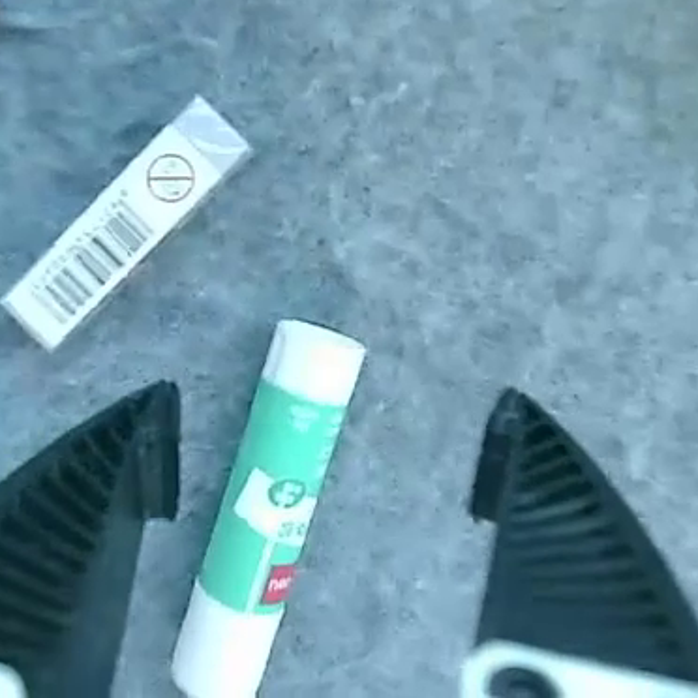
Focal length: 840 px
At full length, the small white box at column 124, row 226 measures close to 6.0 cm.
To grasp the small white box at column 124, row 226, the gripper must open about 1.6 cm.
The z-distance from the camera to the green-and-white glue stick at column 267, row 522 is 17.5 cm.
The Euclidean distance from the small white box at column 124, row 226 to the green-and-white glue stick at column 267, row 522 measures 6.8 cm.
